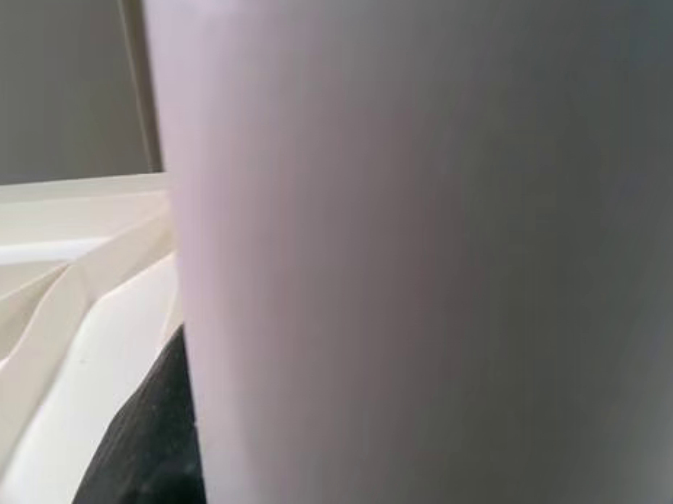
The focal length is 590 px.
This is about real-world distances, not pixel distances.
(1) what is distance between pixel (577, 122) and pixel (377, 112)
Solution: 0.015m
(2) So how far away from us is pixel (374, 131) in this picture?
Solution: 0.045m
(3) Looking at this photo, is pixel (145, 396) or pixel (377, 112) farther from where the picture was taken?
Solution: pixel (145, 396)
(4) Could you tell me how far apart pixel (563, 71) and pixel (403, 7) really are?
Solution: 0.013m
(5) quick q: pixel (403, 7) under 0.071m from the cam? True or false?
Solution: true
